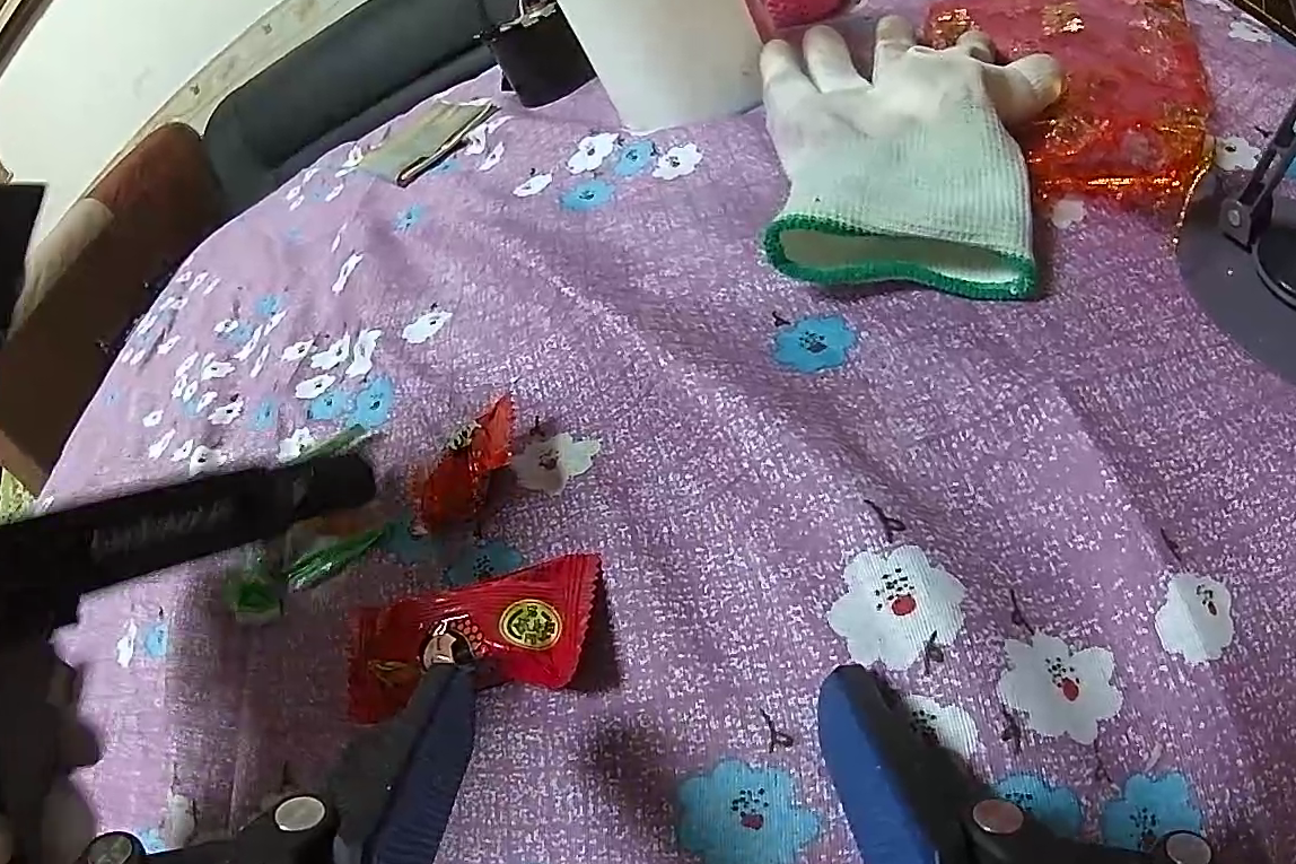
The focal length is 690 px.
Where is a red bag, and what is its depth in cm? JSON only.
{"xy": [1105, 55], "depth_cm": 16.9}
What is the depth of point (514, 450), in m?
0.195
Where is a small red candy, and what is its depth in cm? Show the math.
Position in the image: (463, 467)
Opposite edges: (419, 525), (515, 427)
Span in pixels = sqrt((515 - 419)^2 + (525 - 427)^2) = 137 px
Actual span: about 3.9 cm
Depth = focal length * actual span / span in pixels = 690 * 3.9 / 137 = 19.6 cm
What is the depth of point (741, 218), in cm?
21.5
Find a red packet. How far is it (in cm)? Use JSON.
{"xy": [486, 633], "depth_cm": 15.3}
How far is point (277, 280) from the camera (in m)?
0.392
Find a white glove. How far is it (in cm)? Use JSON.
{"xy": [902, 167], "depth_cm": 16.8}
